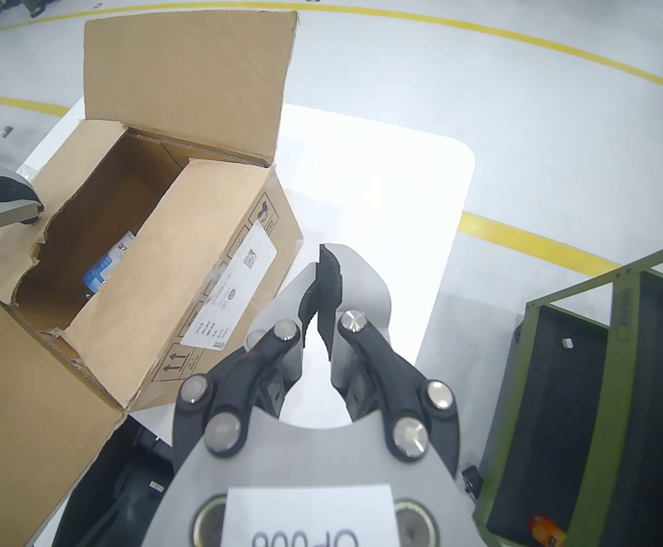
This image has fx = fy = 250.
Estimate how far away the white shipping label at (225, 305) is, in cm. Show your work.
Physical size ≈ 13.0 cm
Endpoints: (200, 347), (268, 236)
Size in the image = sqrt((268 - 200)^2 + (347 - 236)^2) = 130 px
Distance from the camera = focal length * physical size / size in the image = 250 * 13.0 / 130 = 25.0 cm
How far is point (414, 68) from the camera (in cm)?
136.6
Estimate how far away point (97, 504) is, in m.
0.566
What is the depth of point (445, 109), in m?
1.237
